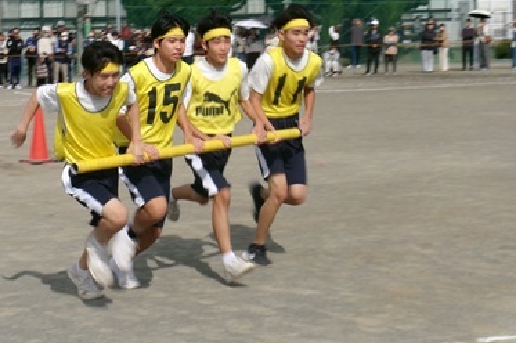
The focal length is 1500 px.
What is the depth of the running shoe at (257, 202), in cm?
980.0
